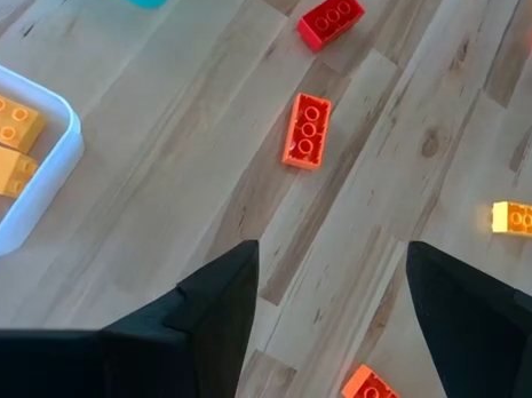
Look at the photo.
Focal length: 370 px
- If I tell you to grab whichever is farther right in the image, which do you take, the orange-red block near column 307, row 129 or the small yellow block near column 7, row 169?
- The orange-red block
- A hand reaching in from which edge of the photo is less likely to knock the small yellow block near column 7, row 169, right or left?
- Right
